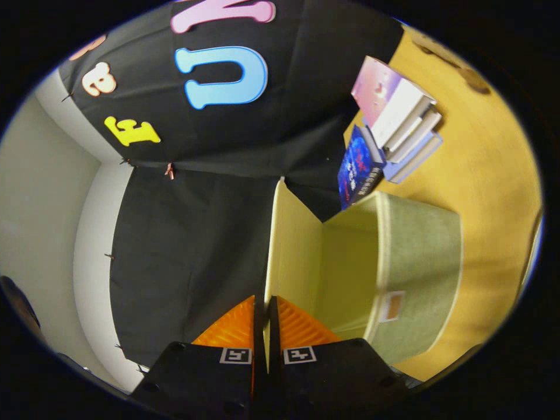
> Which one is deeper in the image, pixel x=168, y=147 or the green box located at x=414, y=262?
Pixel x=168, y=147
> What distance is pixel x=226, y=307 from the camera at?
85.8cm
> Distance, the green box located at x=414, y=262 to pixel x=118, y=161?
208.3cm
> am i right that pixel x=211, y=265 is further from camera than pixel x=201, y=92
Reply YES or NO.
YES
> I need to know which of pixel x=420, y=241 and pixel x=112, y=272 is farther from the camera.
Pixel x=112, y=272
> Could you estimate how far pixel x=118, y=161 is from the camera?
127.1cm
> need distance pixel x=211, y=265 to pixel x=112, y=272
82.9cm
